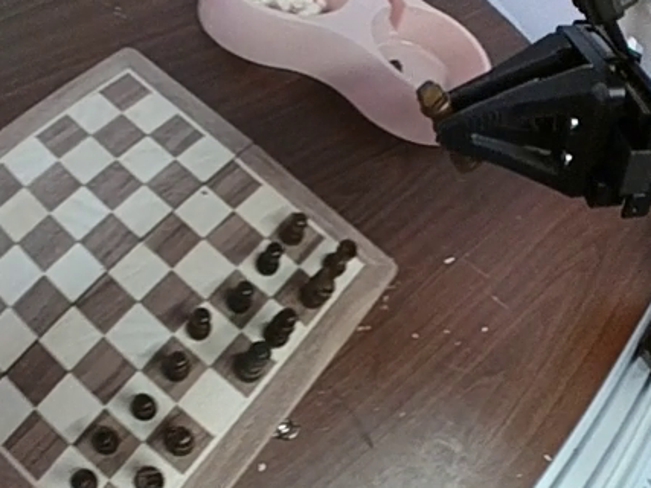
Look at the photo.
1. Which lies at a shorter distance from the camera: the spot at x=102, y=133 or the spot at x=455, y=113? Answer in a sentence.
That's the spot at x=455, y=113.
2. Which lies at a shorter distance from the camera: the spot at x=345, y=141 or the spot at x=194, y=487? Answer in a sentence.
That's the spot at x=194, y=487.
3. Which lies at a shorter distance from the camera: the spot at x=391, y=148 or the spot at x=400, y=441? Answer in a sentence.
That's the spot at x=400, y=441.
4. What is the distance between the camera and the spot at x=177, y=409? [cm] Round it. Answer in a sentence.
The camera is 28 cm from the spot at x=177, y=409.
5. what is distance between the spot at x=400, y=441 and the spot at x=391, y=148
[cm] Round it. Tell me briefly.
Around 25 cm, point to point.
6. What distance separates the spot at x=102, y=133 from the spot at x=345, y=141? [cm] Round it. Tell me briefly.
Roughly 20 cm in a straight line.
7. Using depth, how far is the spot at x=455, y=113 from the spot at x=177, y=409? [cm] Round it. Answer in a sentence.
They're about 22 cm apart.
